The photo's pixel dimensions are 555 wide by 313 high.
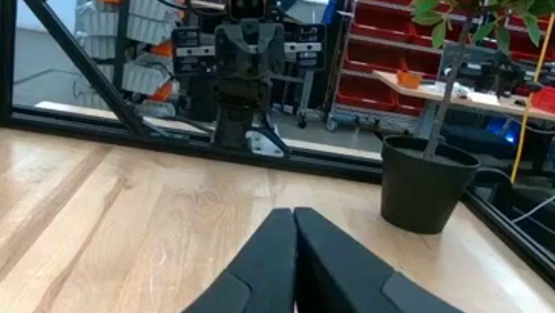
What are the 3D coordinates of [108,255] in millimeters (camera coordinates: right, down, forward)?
(-154, 90, 445)

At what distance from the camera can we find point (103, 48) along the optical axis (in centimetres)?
243.7

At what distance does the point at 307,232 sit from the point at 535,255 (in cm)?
58.9

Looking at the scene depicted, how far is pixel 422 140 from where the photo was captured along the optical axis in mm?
678

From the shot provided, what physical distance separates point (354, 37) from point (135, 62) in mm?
1760

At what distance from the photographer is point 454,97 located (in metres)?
2.452

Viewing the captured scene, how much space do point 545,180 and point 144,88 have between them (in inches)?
111.47

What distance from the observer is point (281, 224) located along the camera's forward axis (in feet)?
0.312

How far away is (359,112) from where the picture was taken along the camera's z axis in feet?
12.425

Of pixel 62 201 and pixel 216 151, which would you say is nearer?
pixel 62 201

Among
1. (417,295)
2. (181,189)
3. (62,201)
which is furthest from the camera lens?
(181,189)

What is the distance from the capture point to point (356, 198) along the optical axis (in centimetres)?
70.0

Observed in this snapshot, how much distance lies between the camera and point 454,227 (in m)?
0.665

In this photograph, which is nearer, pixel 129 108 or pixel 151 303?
pixel 151 303

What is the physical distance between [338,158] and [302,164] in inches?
2.91

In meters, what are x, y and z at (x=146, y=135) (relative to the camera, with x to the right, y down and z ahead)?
(-0.195, -0.031, 0.728)

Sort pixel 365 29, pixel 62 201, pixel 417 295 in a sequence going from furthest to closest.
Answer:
pixel 365 29 > pixel 62 201 > pixel 417 295

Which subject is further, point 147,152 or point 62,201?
point 147,152

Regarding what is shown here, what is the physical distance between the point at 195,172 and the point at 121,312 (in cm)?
31.8

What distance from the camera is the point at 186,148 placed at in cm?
73.1

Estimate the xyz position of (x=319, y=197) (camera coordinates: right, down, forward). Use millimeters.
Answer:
(55, 54, 680)

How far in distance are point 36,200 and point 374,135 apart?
11.146 ft

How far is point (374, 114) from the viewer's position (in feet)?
12.425
